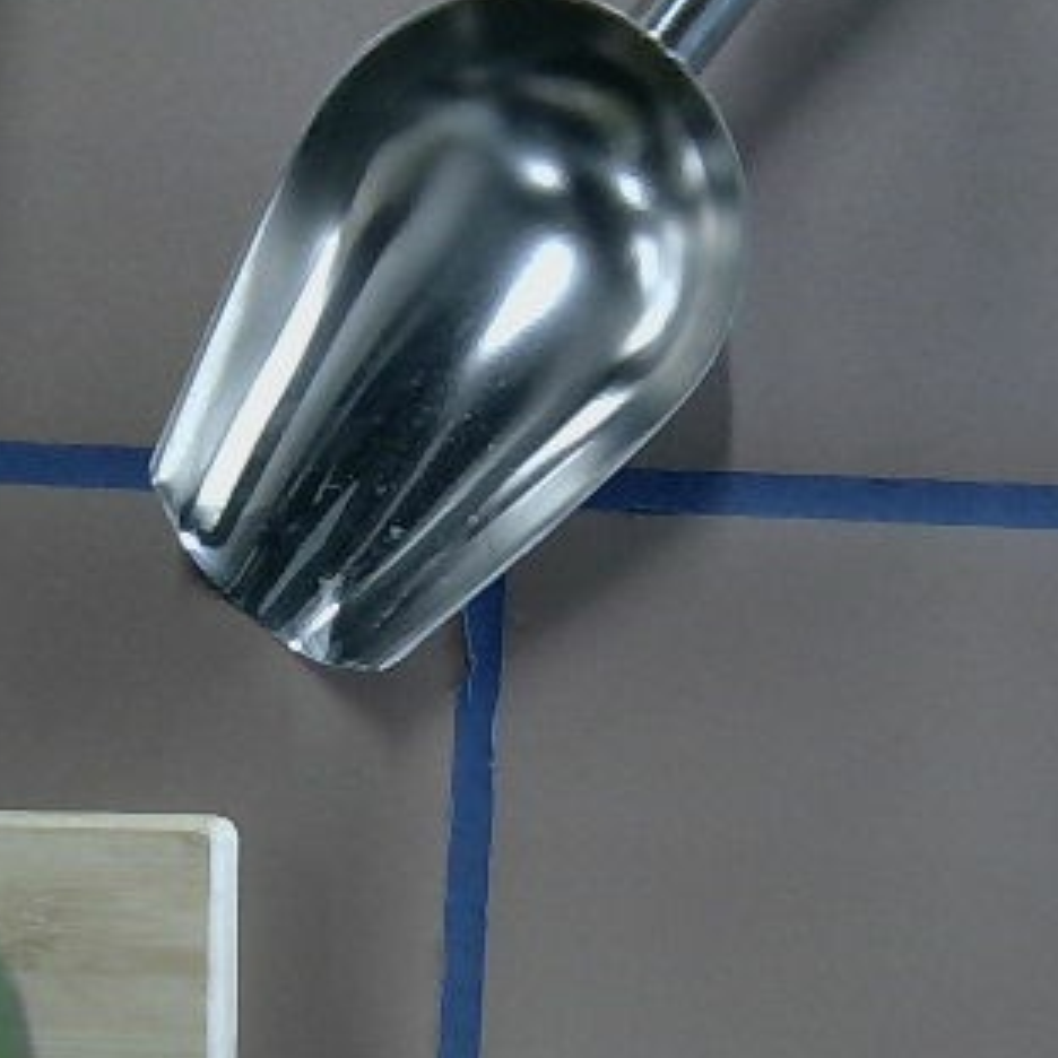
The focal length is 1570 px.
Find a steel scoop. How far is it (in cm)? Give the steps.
Location: (469, 313)
Opposite edges: (293, 160), (709, 368)
Size in pixels = √((709 - 293)² + (368 - 160)²) = 465 px
Real size ≈ 9.7 cm
Depth = focal length · real size / size in pixels = 1570 · 9.7 / 465 = 32.8 cm
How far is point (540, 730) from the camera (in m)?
0.363
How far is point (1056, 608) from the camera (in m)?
0.355
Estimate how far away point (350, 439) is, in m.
0.344
